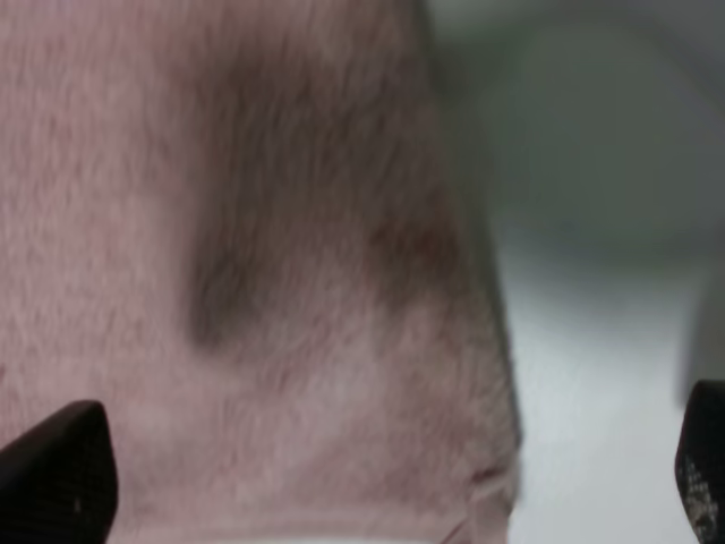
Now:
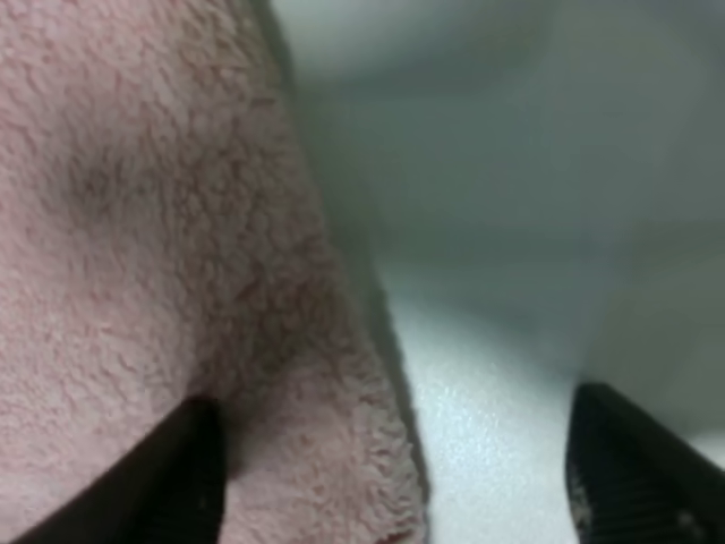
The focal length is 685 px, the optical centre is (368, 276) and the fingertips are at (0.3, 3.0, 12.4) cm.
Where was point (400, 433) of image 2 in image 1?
[500, 375]
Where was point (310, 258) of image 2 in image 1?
[437, 207]
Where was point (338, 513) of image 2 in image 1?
[441, 445]
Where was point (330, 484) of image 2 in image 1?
[436, 418]
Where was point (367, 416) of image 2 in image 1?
[474, 356]
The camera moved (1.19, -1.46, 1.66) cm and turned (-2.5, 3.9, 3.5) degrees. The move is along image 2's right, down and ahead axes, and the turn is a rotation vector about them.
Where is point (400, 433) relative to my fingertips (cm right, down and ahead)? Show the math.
Match in image 1: (500, 375)
Lens distortion: small
With the camera's turn undone = (500, 375) rotated by (2.5, -3.9, -3.5) degrees = (456, 337)
Shift in y = 337 - 433 = -96 px
Pixels from centre = 337 - 276 = 61 px
Depth = (focal length × move down - pixels from centre × move ahead) / shift = (685 × (-1.46) - 61 × 1.66) / (-96) = (-1000.1 - 101.26) / (-96) = -1101.36 / (-96) = 11.5 cm
Right of the camera = (x - centre x) × depth / focal length = (400 - 368) × 11.5 / 685 = 0.5 cm
Down from the camera = (y - centre y) × depth / focal length = (433 - 276) × 11.5 / 685 = 2.6 cm
Offset = (right, down, depth) - fingertips = (0.5, 2.6, 11.5) - (0.3, 3.0, 12.4) = (0.2, -0.4, -0.9) cm
Is that point where the fingertips would close? yes
